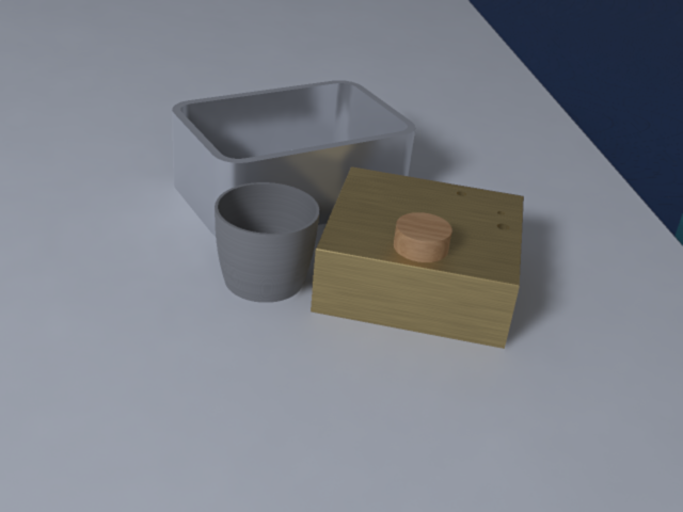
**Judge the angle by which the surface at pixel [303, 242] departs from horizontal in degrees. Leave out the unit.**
88

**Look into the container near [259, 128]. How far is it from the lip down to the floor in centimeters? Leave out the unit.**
5

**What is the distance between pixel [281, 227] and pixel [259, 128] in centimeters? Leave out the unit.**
13

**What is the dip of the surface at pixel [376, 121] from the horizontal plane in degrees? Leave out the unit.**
90

